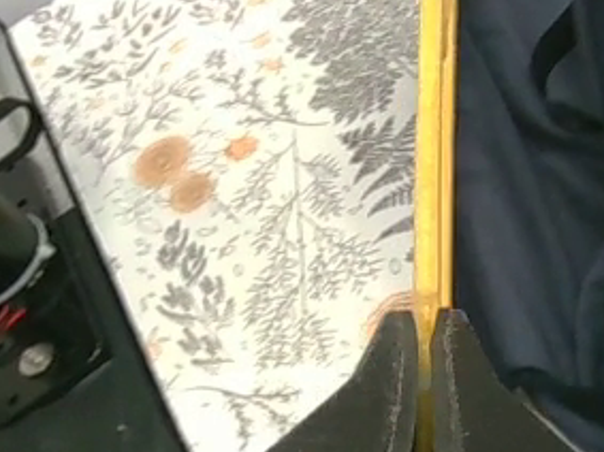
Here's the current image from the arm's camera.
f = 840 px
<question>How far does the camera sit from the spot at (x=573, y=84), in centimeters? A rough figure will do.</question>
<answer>about 34 centimeters</answer>
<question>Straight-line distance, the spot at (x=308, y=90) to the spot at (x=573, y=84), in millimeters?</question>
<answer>about 210 millimeters</answer>
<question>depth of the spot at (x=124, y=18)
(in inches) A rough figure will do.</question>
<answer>about 26 inches</answer>
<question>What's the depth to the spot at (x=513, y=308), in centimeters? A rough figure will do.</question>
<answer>about 32 centimeters</answer>
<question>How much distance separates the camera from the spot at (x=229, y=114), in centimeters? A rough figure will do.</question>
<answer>about 53 centimeters</answer>
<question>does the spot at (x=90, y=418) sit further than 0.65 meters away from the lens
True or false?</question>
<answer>false</answer>
